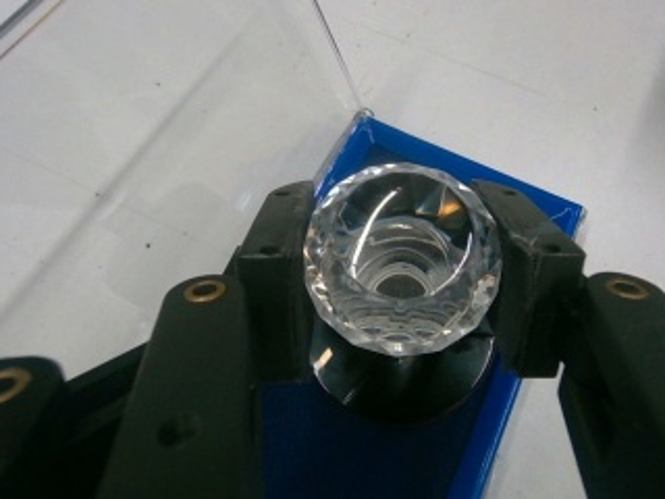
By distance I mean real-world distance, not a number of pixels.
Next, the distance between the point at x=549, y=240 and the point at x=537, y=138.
I'd say 10.9 cm.
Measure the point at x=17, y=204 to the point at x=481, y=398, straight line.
Roughly 17.4 cm.
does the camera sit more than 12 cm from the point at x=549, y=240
No
